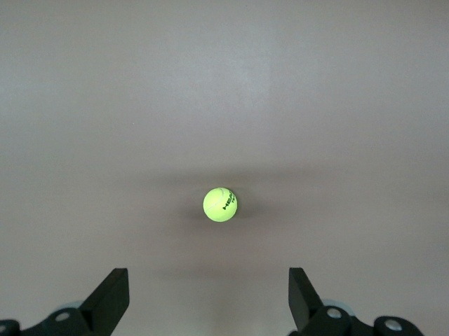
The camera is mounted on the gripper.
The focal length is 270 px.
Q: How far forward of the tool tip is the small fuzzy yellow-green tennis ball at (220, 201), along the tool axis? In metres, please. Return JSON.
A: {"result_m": 0.316}
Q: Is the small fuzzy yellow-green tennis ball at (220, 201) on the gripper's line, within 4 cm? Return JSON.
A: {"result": true}
